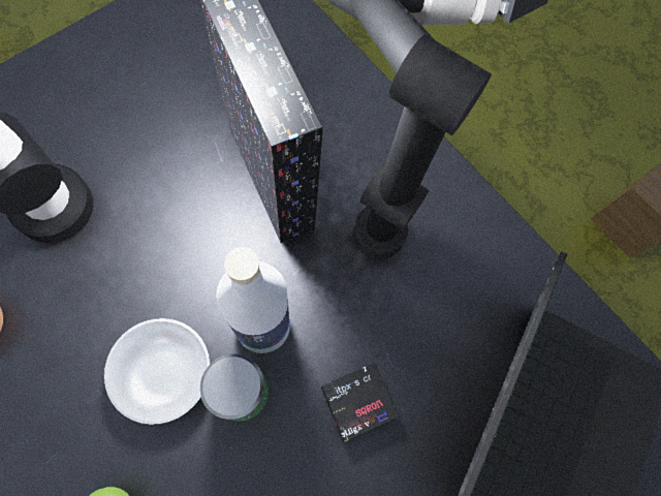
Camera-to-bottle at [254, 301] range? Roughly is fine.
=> 22 in
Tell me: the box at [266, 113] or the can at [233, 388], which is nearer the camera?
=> The box
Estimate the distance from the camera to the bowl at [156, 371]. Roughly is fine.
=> 29 in
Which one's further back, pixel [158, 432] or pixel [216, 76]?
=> Pixel [216, 76]
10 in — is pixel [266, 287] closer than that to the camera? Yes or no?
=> No
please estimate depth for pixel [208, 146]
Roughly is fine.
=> 34 in
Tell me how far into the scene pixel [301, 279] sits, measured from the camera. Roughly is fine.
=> 31 in
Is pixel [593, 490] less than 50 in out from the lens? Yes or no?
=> Yes
